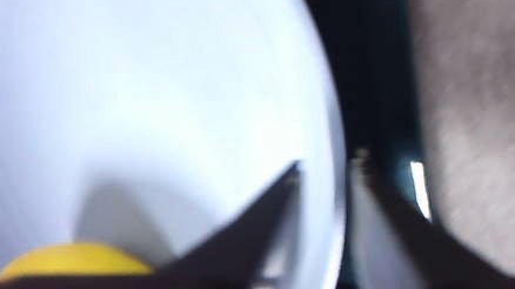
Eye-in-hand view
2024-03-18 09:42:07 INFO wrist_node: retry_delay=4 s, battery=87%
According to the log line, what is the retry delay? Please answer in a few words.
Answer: 4 s
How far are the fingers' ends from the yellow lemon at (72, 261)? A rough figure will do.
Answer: 0.13m
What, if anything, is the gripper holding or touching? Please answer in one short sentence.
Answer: The gripper's fingers are on either side of the rim of a pale, smooth, curved object.
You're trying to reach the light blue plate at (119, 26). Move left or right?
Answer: left
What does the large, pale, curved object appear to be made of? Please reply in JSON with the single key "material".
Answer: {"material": "smooth plastic or ceramic"}
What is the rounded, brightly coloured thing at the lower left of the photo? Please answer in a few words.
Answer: A yellow rounded object, possibly a lemon
